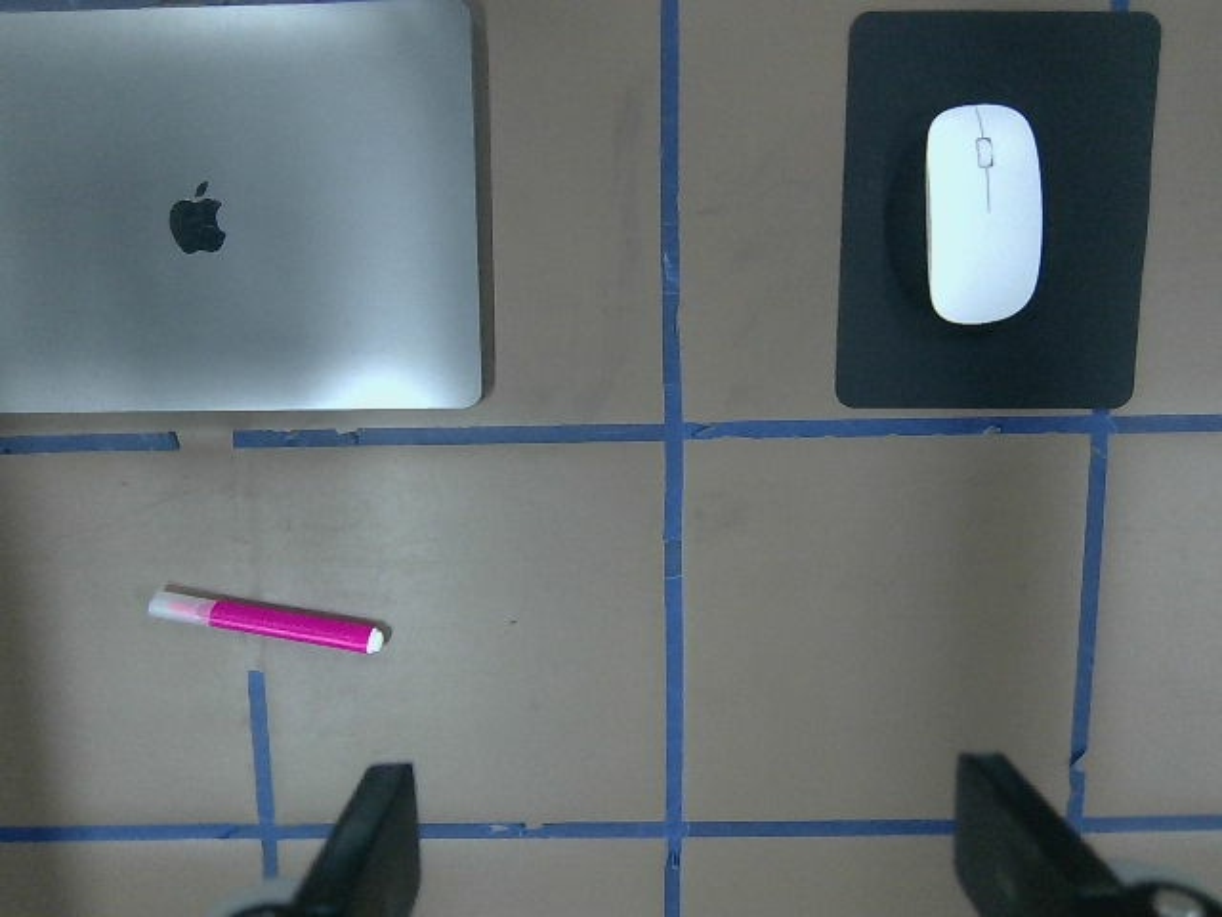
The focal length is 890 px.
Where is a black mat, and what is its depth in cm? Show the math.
Position in the image: (1089, 344)
Endpoints: (843, 204), (1148, 217)
Apparent size = sqrt((1148 - 843)^2 + (217 - 204)^2) = 305 px
Real size: about 16.4 cm
Depth = focal length * real size / apparent size = 890 * 16.4 / 305 = 47.9 cm
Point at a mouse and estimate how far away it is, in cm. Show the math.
Position in the image: (984, 211)
Endpoints: (985, 106), (985, 323)
Apparent size = 323 - 106 = 217 px
Real size: about 11.0 cm
Depth = focal length * real size / apparent size = 890 * 11.0 / 217 = 45.1 cm
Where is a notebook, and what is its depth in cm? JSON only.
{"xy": [249, 211], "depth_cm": 46.9}
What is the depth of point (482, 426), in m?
0.489
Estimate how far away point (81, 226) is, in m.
0.471
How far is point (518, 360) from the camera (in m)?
0.483
